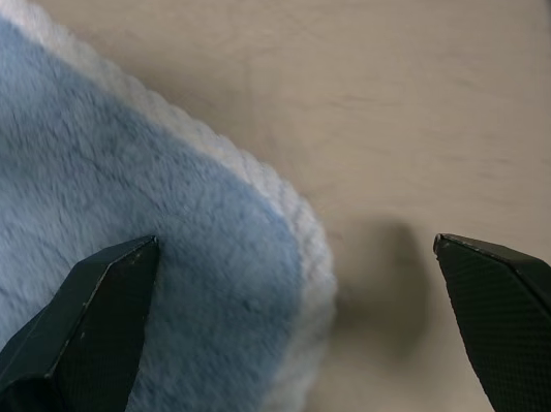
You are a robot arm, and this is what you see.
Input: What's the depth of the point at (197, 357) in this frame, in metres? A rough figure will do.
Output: 0.09 m
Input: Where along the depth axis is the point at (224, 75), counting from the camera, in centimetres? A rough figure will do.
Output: 12 cm
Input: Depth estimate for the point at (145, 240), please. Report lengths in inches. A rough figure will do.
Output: 3 in
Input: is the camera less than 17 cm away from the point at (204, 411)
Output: yep
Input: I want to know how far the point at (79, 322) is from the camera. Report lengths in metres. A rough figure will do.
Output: 0.06 m
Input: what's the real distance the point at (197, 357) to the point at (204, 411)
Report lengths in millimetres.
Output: 11 mm
